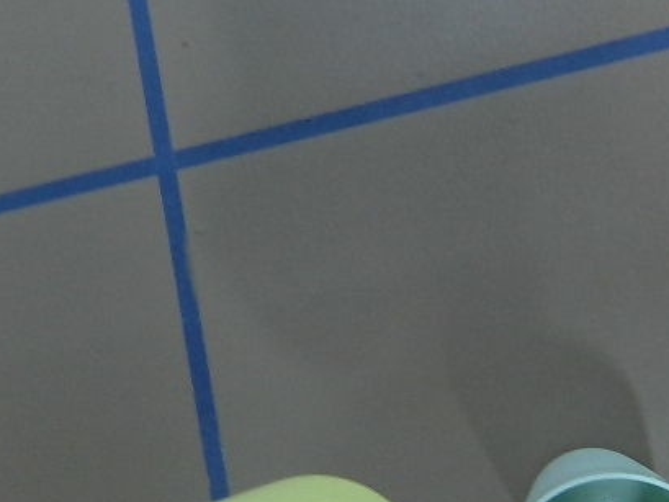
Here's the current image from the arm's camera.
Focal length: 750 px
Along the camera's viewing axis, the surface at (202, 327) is 35.3 cm out.
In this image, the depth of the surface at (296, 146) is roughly 34.7 cm.
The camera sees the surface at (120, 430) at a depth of 36.0 cm.
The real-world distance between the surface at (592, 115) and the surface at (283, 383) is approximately 18.2 cm.
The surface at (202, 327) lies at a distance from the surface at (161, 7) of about 15.3 cm.
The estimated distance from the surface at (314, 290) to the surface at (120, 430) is 11.3 cm.
